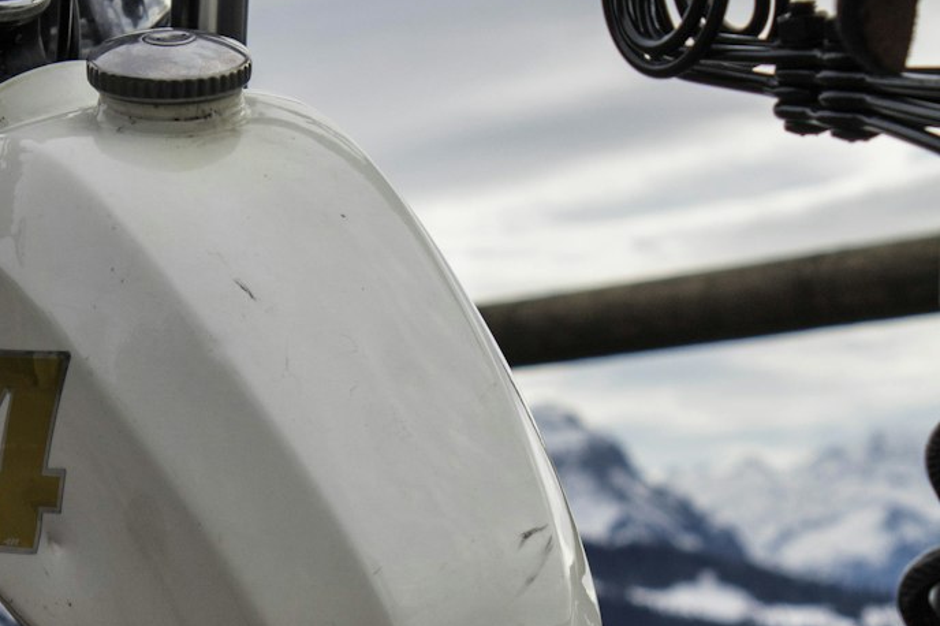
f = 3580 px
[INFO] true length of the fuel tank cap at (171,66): 6 centimetres.
